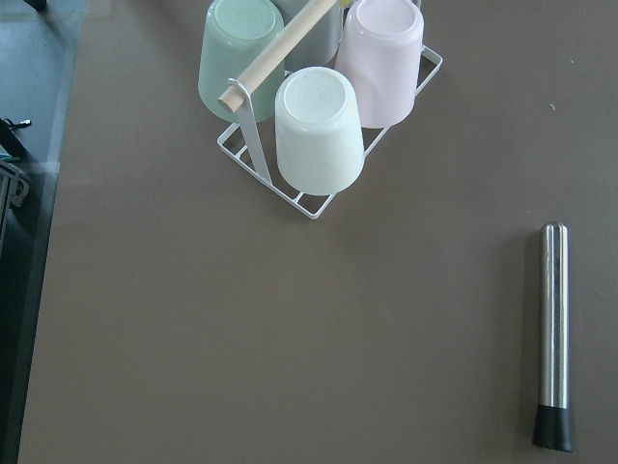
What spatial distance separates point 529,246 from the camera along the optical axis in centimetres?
45.0

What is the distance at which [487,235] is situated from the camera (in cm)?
45.4

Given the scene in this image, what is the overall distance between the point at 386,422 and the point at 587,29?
48.6 cm

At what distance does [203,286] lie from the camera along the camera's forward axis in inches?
17.52

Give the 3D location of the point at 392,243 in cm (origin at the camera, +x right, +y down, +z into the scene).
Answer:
(8.4, 0.9, 45.3)

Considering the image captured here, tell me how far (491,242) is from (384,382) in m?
0.175

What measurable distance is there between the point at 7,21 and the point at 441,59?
169.5 cm

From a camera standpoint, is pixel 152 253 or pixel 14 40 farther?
pixel 14 40

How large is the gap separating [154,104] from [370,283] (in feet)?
0.998

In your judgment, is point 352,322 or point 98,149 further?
point 98,149

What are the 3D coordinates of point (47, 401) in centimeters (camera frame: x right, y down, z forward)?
(-24.4, 15.6, 41.7)

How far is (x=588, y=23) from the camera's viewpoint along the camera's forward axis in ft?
1.679

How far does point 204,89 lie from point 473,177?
0.282m

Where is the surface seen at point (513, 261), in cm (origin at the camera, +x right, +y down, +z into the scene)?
(20.2, 2.7, 44.6)

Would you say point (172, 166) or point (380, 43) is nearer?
point (380, 43)

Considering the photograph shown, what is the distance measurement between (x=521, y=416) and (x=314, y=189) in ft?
0.924

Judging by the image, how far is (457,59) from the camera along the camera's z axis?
1.650 feet

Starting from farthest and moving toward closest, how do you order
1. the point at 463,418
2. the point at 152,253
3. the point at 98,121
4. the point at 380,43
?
the point at 98,121 → the point at 152,253 → the point at 463,418 → the point at 380,43

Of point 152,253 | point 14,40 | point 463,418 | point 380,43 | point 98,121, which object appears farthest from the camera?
point 14,40

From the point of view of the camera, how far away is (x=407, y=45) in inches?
12.89

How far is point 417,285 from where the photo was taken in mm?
442

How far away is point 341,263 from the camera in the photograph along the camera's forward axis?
44.9cm

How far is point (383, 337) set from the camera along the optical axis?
0.430 m
